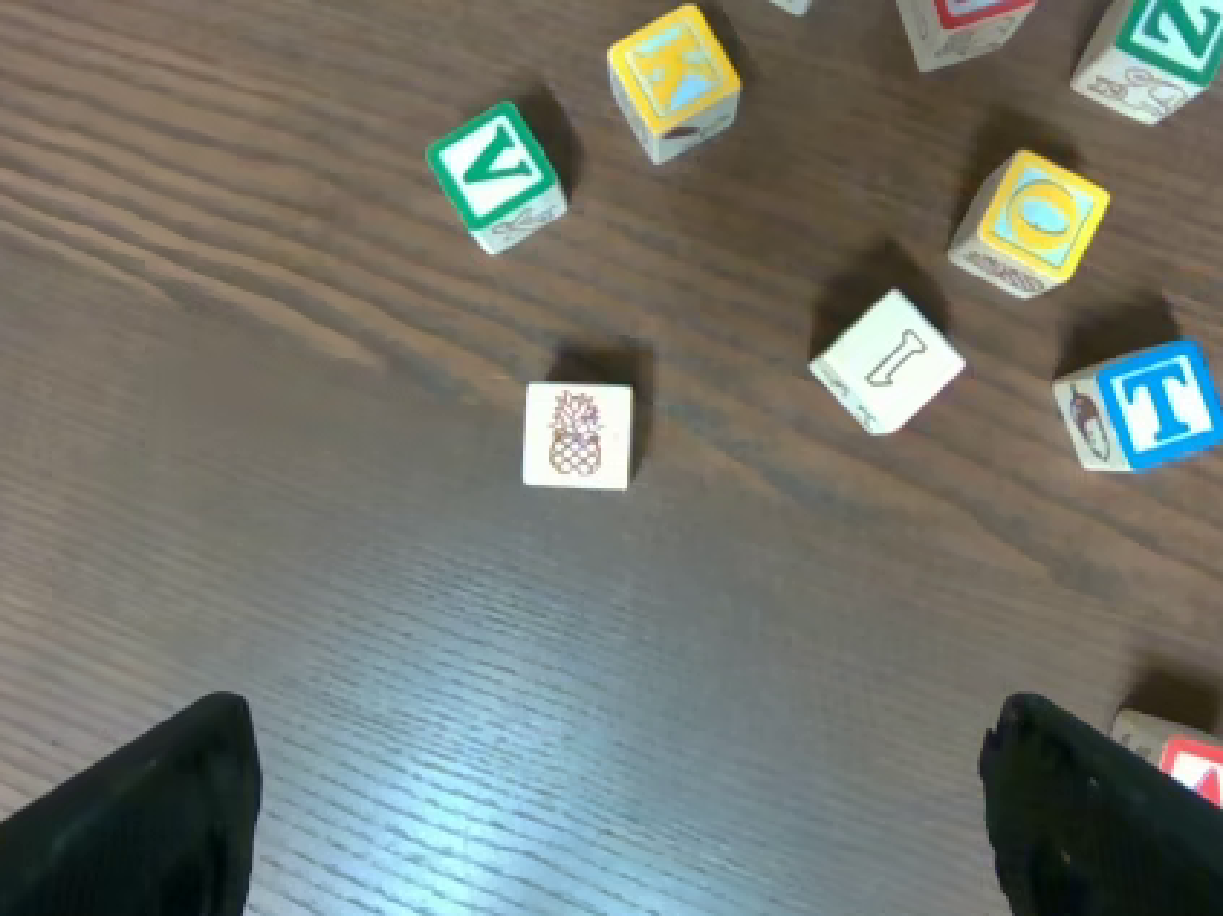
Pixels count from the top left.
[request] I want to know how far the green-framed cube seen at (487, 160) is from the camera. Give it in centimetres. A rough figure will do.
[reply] 28 cm.
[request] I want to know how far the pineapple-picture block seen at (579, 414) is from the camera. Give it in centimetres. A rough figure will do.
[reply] 27 cm.
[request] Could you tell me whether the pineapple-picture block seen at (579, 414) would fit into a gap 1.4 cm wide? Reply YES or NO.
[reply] NO.
